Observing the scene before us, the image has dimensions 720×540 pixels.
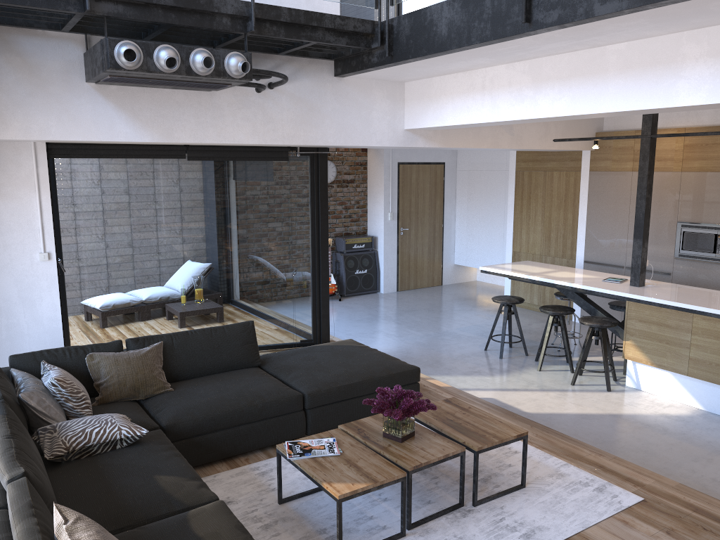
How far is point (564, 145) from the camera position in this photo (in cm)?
753

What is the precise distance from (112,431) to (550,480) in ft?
8.28

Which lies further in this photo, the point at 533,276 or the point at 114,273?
the point at 533,276

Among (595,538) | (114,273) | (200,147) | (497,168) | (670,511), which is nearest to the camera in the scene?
(595,538)

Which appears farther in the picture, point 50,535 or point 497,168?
point 497,168

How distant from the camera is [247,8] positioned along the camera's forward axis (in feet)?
14.3

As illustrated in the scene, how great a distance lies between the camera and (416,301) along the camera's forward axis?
31.7ft

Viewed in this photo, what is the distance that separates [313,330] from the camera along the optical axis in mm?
6585

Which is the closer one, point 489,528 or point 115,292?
point 489,528

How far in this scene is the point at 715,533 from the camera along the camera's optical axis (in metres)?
3.20

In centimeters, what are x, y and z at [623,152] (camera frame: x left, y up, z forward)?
(-318, 153, 753)

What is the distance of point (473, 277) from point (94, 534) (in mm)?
9851

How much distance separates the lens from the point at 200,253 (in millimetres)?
6134

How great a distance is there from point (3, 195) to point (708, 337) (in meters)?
5.69

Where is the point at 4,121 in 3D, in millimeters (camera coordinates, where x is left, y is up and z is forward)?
(2445, 1084, 4289)

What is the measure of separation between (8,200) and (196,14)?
2017 millimetres

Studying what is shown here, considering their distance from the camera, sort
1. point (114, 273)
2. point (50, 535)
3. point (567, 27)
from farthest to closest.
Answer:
point (114, 273) → point (567, 27) → point (50, 535)

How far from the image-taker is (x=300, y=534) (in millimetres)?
3189

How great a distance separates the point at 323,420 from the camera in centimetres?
434

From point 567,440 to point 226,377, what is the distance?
251 centimetres

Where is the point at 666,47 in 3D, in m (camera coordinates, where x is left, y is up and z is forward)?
(-1.93, 1.46, 3.92)

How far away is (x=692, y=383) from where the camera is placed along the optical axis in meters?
5.39

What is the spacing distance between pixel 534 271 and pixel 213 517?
5.10 m
